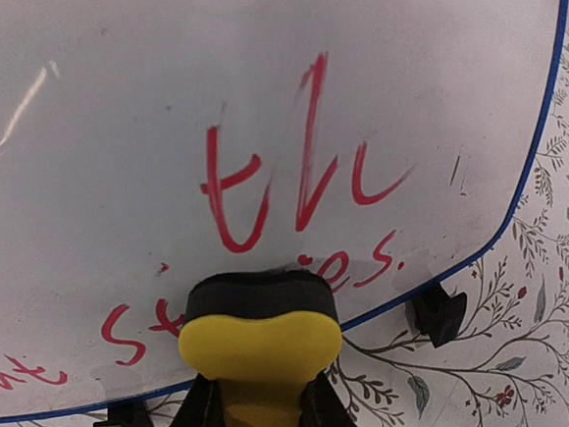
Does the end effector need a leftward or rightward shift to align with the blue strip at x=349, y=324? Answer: right
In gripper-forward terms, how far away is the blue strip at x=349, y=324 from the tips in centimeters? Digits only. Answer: 3.2
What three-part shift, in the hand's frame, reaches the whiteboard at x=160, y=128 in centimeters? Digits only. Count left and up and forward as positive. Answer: (1.9, 7.4, -0.4)
